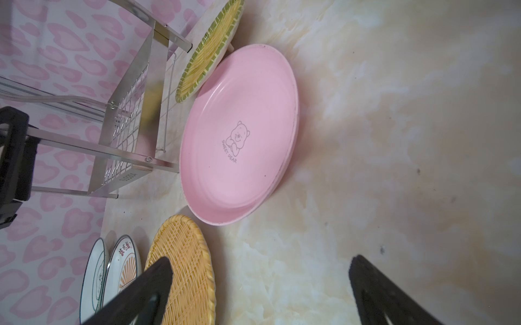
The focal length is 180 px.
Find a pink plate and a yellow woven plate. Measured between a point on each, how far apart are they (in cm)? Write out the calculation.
Pink plate: at (237, 145), depth ~ 23.3 cm
Yellow woven plate: at (180, 243), depth ~ 26.0 cm
Offset in the image plane ~ 15.4 cm
Depth offset = 26.0 - 23.3 = 2.7 cm
Straight-line distance = sqrt(offset in the image plane**2 + depth offset**2) = sqrt(15.4**2 + 2.7**2) = 15.6 cm
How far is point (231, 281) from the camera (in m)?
0.20
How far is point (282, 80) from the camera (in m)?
0.20
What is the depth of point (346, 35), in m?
0.17
